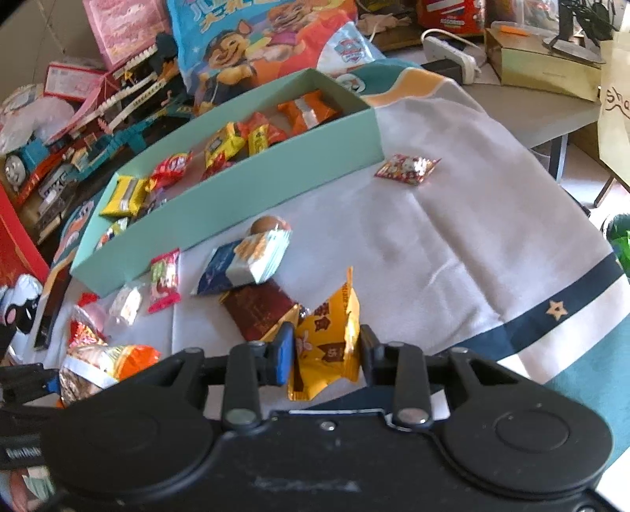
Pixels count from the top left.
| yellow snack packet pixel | (331,335) |
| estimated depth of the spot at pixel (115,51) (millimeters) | 486 |
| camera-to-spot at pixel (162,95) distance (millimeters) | 581 |
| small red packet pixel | (408,169) |
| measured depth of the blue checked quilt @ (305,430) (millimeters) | Not in frame |
